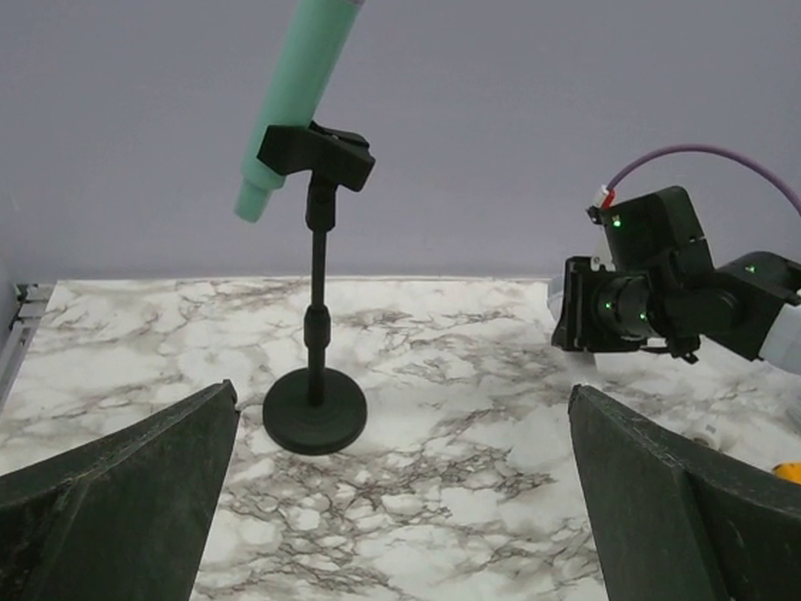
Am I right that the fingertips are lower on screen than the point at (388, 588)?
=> nope
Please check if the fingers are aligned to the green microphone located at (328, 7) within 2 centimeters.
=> nope
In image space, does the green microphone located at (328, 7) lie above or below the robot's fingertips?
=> above
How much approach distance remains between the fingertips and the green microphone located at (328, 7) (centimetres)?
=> 25.9
